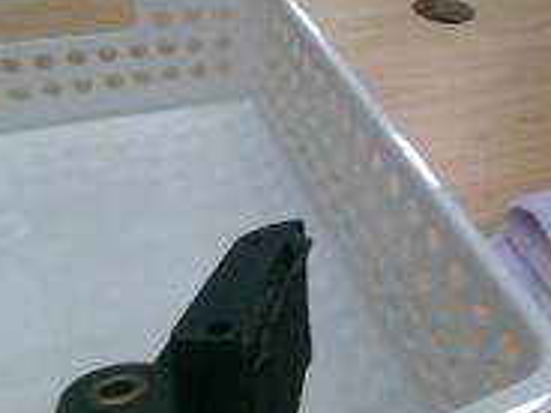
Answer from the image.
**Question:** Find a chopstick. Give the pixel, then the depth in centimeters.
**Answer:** not in frame

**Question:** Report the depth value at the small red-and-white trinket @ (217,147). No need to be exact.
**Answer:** small red-and-white trinket not visible

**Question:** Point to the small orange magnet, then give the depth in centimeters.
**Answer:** no small orange magnet visible

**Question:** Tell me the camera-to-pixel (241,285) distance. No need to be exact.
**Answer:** 8 cm

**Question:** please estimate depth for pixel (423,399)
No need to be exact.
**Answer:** 23 cm

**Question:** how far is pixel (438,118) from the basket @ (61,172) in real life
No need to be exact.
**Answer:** 21 cm

